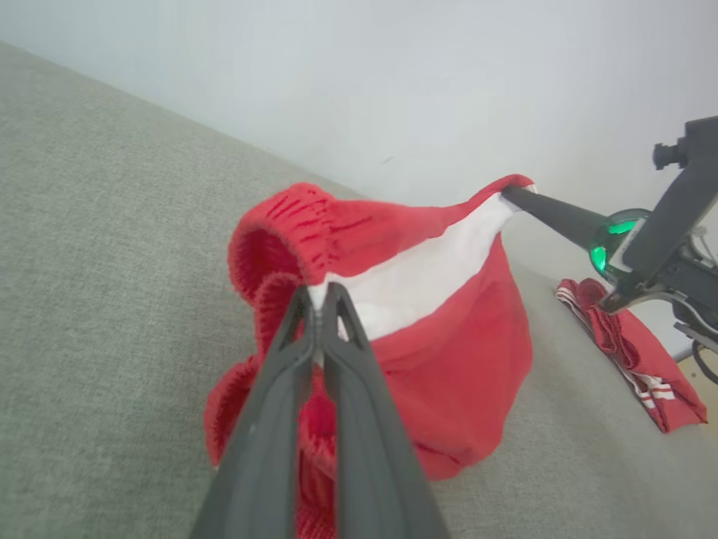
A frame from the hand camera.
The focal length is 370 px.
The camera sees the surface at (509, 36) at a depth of 472 mm.
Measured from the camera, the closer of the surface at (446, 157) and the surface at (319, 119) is the surface at (319, 119).
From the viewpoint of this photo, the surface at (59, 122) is 199 mm away.
